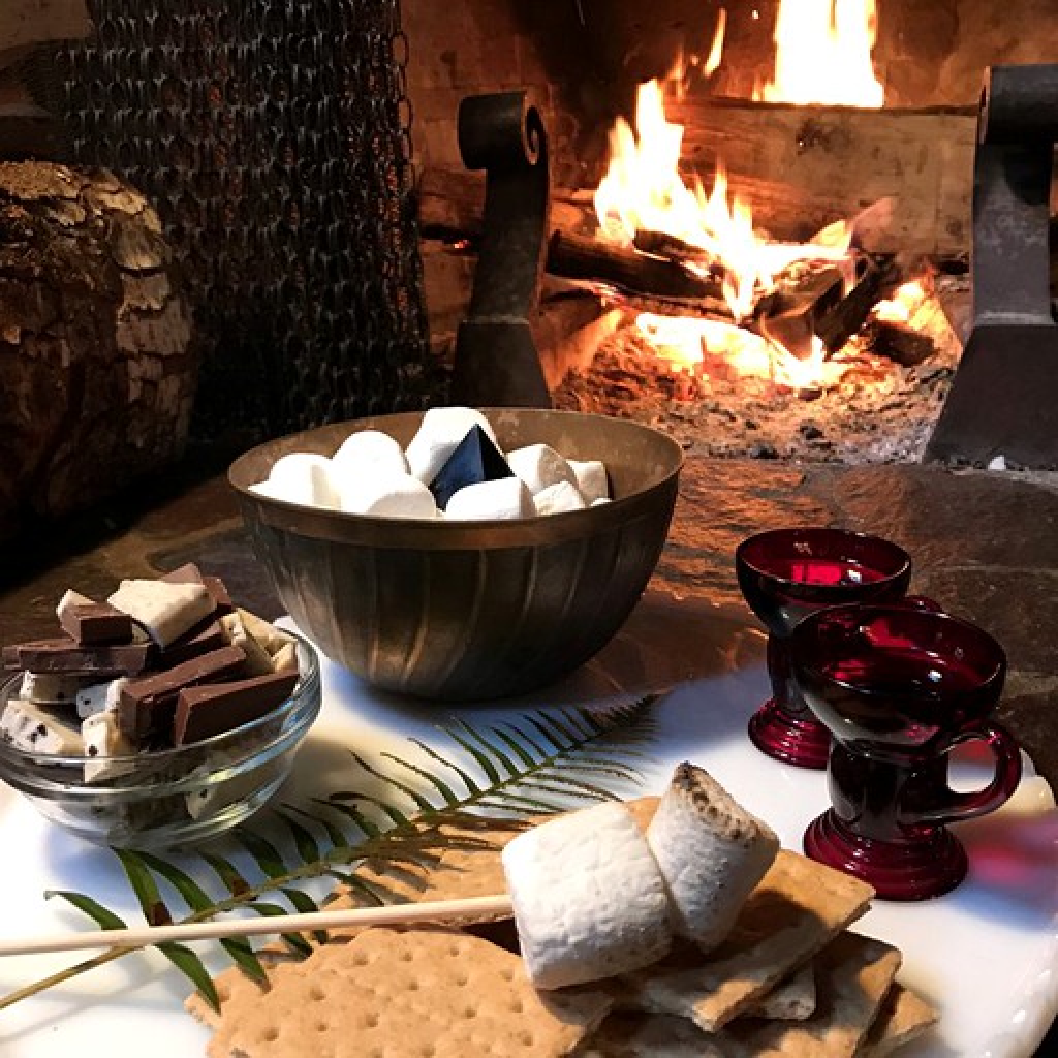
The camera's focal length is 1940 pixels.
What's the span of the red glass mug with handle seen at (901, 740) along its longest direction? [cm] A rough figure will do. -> ~7 cm
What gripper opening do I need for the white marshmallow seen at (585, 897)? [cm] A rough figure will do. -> ~3 cm
